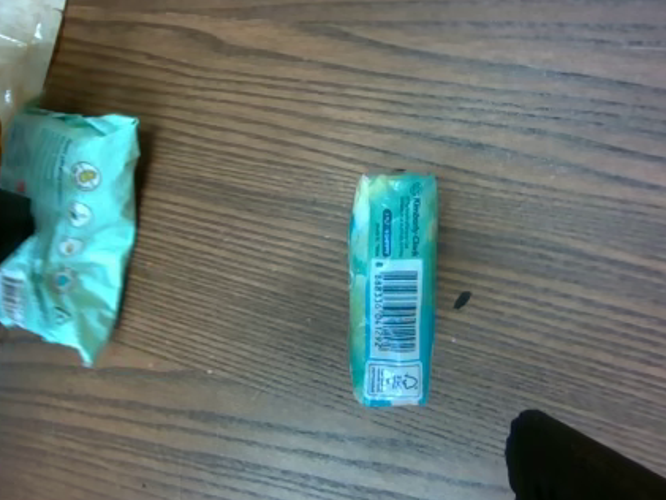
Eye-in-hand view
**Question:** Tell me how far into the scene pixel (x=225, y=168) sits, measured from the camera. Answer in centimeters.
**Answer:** 22.9cm

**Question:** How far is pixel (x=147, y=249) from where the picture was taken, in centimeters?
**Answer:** 24.2cm

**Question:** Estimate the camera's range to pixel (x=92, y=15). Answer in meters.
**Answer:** 0.237m

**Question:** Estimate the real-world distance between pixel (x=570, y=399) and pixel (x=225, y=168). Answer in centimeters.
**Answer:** 16.8cm

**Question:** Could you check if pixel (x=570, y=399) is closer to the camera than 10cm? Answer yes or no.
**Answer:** no

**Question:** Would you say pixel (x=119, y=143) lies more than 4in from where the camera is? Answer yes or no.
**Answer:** yes

